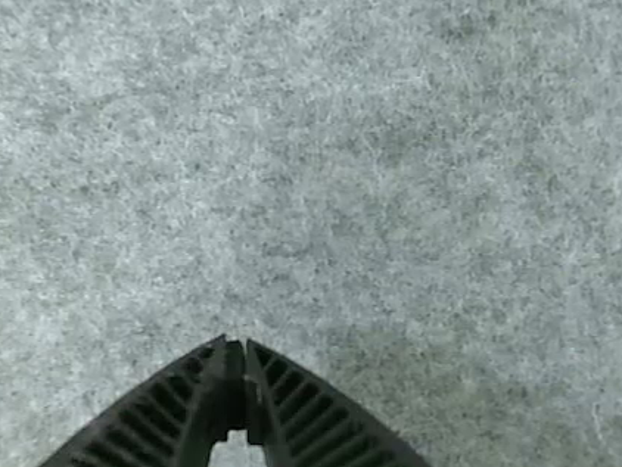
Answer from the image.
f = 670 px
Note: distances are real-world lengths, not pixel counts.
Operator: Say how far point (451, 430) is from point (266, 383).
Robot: Somewhere around 49mm.
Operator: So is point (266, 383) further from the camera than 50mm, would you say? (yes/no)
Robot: yes
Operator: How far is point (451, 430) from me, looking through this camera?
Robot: Depth: 143mm.
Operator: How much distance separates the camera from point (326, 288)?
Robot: Point (326, 288) sits about 146mm away.
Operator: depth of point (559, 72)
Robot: I'd say 154mm.
